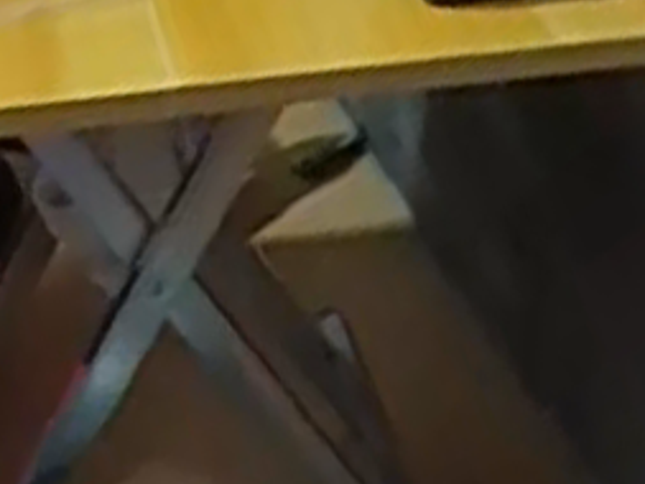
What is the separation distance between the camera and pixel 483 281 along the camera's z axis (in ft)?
4.420

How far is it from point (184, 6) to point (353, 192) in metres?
0.724

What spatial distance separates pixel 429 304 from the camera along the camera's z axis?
137.8cm

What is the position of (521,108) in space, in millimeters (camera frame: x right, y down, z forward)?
(146, -100, 1297)

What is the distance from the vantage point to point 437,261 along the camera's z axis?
4.505 feet

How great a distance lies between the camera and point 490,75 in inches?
30.14

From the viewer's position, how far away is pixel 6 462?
1.232 m

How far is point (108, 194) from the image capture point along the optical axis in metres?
1.178

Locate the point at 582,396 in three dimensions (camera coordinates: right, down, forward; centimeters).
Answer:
(18.9, 11.3, 130.3)

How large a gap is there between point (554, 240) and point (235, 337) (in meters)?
0.253

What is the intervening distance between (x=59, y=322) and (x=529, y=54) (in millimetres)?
581

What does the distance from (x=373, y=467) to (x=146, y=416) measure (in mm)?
176

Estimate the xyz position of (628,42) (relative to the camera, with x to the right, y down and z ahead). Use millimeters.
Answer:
(136, -90, 790)

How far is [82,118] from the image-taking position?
73.4cm

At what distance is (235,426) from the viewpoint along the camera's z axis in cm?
130.5

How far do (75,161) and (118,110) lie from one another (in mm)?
423

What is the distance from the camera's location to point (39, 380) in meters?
1.207

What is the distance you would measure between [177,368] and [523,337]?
0.265m
